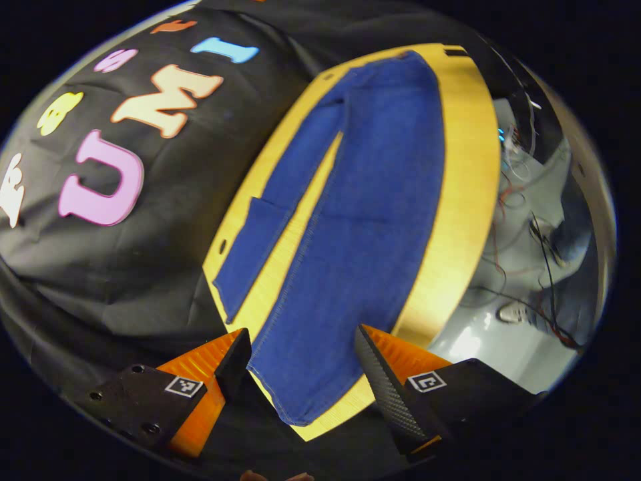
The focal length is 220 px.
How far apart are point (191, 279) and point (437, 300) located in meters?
0.801

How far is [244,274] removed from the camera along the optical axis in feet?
1.501

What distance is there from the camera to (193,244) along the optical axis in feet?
2.177

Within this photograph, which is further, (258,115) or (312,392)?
(258,115)

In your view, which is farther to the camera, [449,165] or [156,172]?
[156,172]

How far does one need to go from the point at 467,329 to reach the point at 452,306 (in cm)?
3.1

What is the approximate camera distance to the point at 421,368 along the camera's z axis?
0.078 m

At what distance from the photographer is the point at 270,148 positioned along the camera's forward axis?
0.670m

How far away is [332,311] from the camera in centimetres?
25.9

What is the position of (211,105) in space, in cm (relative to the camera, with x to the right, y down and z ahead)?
(-35.2, -52.7, 51.7)

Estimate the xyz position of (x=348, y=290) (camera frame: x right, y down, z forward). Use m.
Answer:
(0.035, 0.070, 0.256)

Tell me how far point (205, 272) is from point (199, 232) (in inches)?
6.46

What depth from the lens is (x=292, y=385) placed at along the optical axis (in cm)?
24.3

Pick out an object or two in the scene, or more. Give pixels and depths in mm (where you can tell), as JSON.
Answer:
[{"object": "shoe", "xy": [512, 312]}, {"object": "yellow wooden table", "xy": [462, 200], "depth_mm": 188}]

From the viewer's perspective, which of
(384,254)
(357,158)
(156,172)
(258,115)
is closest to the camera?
(384,254)

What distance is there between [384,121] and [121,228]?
751 mm

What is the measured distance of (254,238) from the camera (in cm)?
48.1

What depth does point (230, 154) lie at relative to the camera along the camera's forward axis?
643 mm
